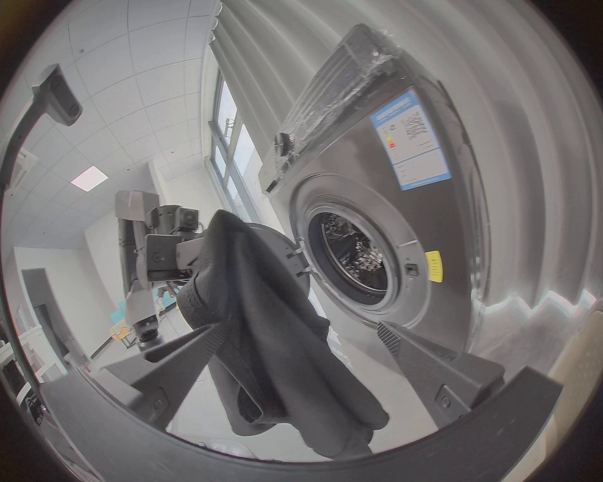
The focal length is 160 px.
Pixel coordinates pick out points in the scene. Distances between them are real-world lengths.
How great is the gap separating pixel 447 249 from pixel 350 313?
42.7 cm

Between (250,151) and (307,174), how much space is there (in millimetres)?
2105

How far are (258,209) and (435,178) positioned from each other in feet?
9.024

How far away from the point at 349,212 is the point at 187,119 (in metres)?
3.267

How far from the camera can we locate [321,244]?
562mm

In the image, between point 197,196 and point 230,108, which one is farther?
point 197,196

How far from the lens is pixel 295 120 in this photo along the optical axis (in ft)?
0.951

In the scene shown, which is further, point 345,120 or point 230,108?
point 230,108

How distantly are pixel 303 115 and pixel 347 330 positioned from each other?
28.47 inches

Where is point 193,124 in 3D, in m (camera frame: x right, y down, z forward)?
(-1.912, -2.068, 2.159)

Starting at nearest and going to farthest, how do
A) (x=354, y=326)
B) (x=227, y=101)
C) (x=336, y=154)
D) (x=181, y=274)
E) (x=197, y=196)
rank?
(x=181, y=274), (x=336, y=154), (x=354, y=326), (x=227, y=101), (x=197, y=196)

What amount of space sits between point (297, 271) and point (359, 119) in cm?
49.0

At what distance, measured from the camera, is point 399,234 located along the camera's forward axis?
0.782ft

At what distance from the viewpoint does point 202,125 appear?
232.5 centimetres

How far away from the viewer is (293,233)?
593 millimetres

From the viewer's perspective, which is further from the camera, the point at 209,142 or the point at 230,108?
the point at 209,142

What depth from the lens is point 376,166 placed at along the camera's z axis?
210 mm

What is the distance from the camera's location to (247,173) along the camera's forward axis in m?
2.424

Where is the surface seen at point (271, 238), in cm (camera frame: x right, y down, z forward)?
(-10.6, -0.8, 55.5)

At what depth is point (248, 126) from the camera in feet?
3.688

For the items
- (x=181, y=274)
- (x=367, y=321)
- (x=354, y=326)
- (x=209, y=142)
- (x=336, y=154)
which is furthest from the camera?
(x=209, y=142)

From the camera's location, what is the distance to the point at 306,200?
427mm

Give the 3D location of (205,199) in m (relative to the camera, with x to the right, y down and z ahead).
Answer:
(-2.347, -0.999, 3.536)
